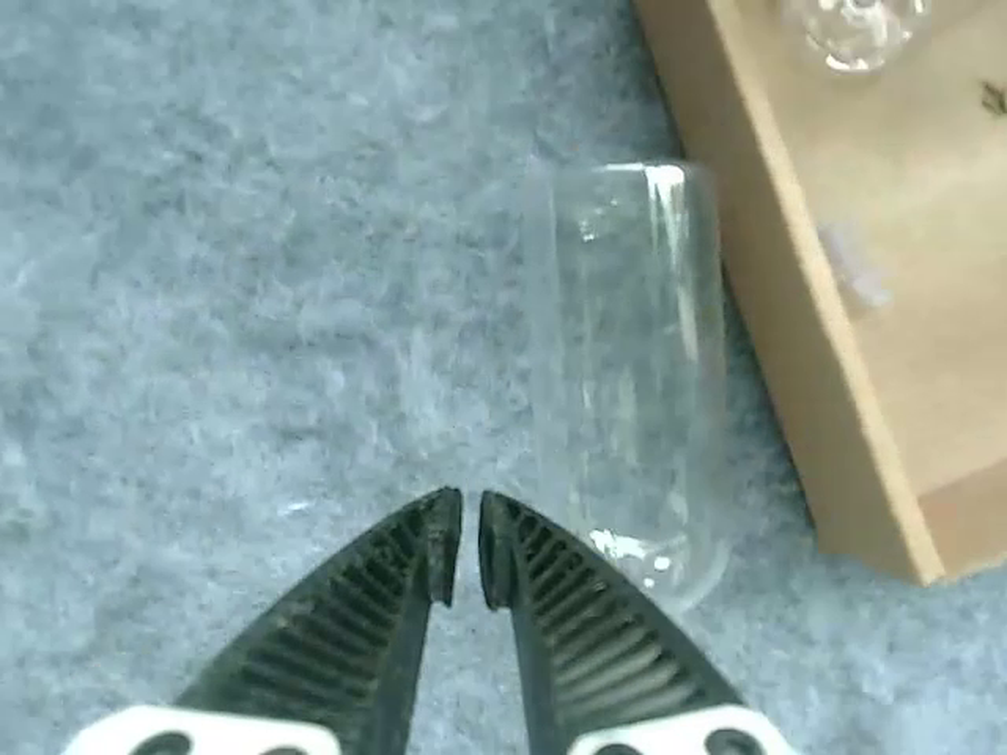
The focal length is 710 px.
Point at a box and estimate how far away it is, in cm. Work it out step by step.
Location: (889, 392)
Edges: (821, 66), (821, 546)
Apparent size = 546 − 66 = 480 px
Real size ≈ 12.1 cm
Distance from the camera = focal length × real size / apparent size = 710 × 12.1 / 480 = 17.9 cm
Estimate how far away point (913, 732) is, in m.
0.182
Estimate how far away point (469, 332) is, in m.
0.174
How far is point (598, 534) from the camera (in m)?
0.176
